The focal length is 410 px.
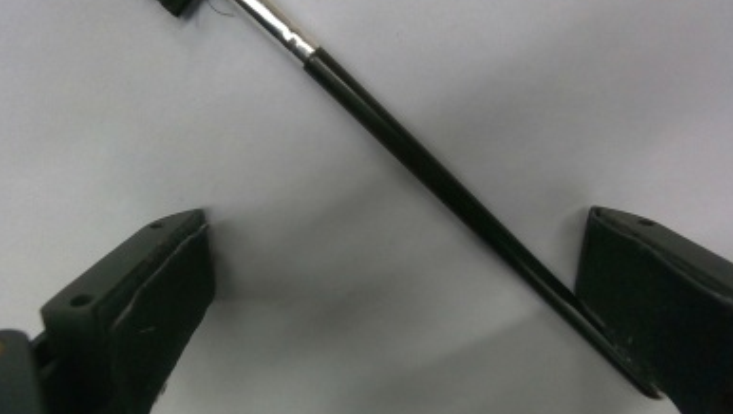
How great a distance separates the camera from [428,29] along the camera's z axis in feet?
0.281

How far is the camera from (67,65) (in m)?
0.084

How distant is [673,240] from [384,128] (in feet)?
0.184

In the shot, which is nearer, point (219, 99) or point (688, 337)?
point (688, 337)

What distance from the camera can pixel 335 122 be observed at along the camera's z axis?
0.089 m

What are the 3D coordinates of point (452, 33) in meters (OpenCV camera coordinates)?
(0.018, -0.037, 0.086)

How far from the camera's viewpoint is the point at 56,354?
2.10 inches

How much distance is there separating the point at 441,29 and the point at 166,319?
0.252ft

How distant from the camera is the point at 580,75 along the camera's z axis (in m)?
0.089

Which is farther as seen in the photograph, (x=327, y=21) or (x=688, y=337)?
(x=327, y=21)

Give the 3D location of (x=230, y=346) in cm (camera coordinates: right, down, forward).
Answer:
(-3.3, 3.4, 10.0)

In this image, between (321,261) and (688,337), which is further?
(321,261)

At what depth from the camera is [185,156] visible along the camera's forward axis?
0.293 ft

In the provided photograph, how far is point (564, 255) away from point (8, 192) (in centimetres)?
12.9

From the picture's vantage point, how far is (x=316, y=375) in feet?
0.335

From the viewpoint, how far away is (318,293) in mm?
97

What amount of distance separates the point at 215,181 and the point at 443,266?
0.183 ft

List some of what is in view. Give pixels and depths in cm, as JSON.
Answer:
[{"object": "thin black brush", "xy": [445, 187], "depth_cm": 9.2}]
